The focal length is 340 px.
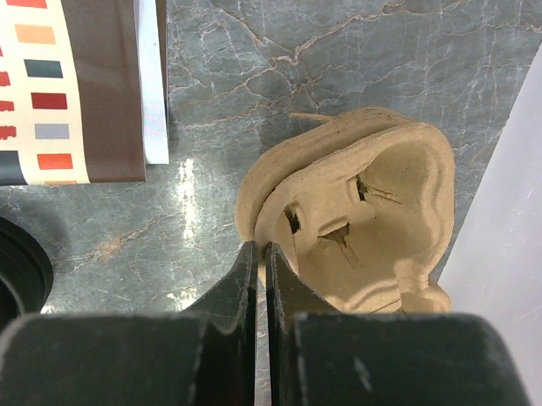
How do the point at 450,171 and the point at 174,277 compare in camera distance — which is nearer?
the point at 450,171

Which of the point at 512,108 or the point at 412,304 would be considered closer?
the point at 412,304

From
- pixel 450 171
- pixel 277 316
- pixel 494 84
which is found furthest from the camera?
pixel 494 84

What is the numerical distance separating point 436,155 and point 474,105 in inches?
4.23

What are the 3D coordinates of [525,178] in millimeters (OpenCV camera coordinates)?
(208, -20, 278)

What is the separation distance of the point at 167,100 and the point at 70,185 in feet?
0.228

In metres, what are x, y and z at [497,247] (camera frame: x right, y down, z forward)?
(0.203, 0.040, 0.306)

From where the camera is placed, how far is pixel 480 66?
0.215m

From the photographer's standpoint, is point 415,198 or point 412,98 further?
point 412,98

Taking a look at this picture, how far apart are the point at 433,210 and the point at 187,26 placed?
0.487ft

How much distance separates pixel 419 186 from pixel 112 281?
190mm

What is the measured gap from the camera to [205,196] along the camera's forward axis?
20.5cm

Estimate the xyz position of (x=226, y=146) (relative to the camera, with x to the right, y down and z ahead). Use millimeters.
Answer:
(-25, -32, 194)

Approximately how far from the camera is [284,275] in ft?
0.340

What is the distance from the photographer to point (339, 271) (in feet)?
0.607

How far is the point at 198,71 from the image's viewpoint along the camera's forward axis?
0.171m

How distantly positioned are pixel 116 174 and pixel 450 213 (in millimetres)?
169

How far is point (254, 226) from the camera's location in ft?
0.509

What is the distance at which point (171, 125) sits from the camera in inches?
7.09

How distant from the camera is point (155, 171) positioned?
0.189 m

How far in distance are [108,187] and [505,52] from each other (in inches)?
10.06

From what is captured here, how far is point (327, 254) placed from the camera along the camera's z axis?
194 millimetres

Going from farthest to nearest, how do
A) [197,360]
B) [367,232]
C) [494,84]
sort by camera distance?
[494,84] > [367,232] > [197,360]
